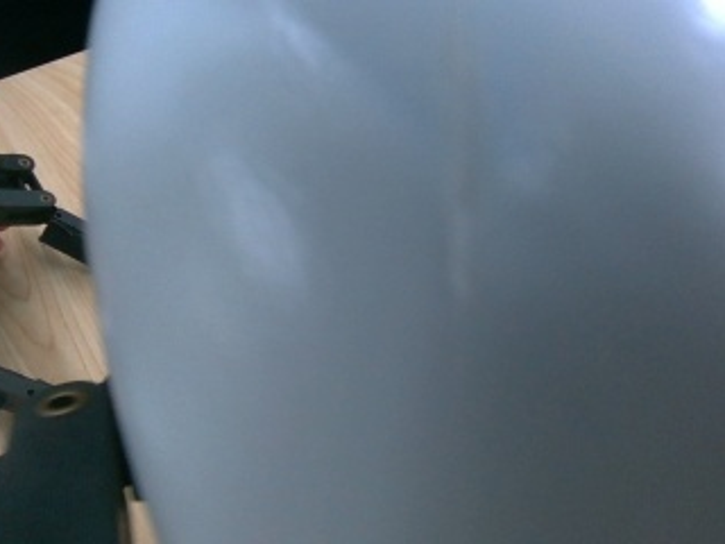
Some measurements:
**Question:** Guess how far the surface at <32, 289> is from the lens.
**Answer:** 26.5 cm

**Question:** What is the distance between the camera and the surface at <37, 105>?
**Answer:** 38.9 cm

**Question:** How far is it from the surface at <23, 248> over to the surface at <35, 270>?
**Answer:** 2.3 cm

